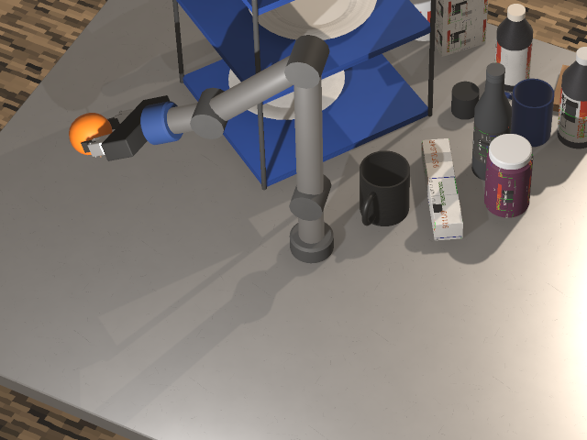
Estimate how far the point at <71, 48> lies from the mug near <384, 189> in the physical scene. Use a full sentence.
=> distance from the mug near <384, 189> to the point at <71, 48> is roughly 0.69 m
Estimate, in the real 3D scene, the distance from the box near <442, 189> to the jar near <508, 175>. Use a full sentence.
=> The straight-line distance between the box near <442, 189> and the jar near <508, 175> is 0.13 m.
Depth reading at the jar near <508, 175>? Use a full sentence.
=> From the lens, the jar near <508, 175> is about 3.55 m away.
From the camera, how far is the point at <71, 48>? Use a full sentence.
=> In camera coordinates, the point at <71, 48> has a depth of 3.91 m.
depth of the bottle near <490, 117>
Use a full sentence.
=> The distance between the lens and the bottle near <490, 117> is 3.58 m.
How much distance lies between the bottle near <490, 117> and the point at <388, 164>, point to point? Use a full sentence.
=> The bottle near <490, 117> and the point at <388, 164> sit about 0.18 m from each other.
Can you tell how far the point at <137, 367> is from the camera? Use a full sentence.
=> The point at <137, 367> has a depth from the camera of 3.45 m.
